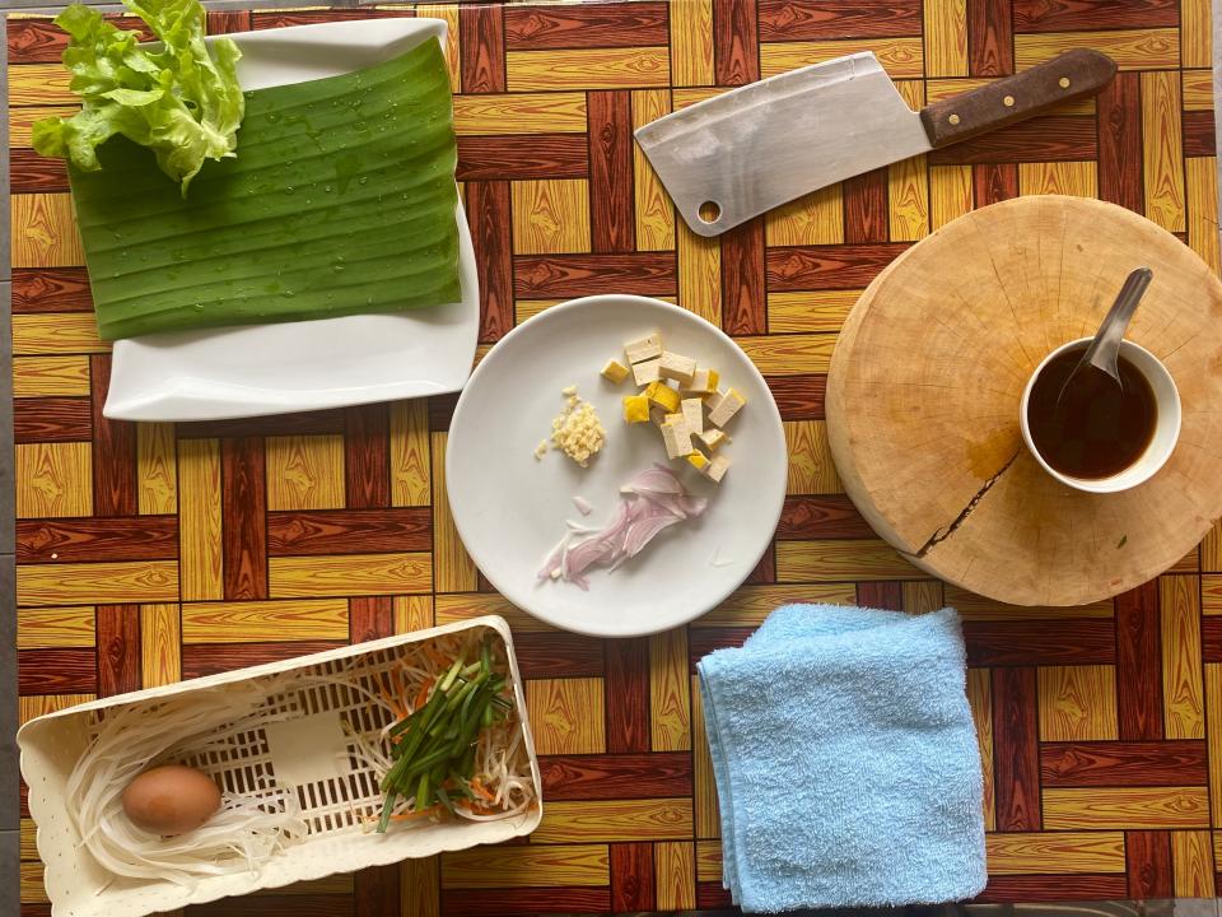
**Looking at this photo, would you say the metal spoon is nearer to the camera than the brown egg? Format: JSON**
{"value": true}

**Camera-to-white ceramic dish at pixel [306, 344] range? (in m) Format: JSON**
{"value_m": 0.72}

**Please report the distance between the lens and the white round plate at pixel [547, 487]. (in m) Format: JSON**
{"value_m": 0.72}

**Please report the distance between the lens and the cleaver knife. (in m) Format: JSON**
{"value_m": 0.72}

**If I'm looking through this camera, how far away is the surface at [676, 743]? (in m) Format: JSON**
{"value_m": 0.73}

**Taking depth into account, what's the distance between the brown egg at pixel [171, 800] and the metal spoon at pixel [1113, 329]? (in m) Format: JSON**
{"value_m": 0.59}

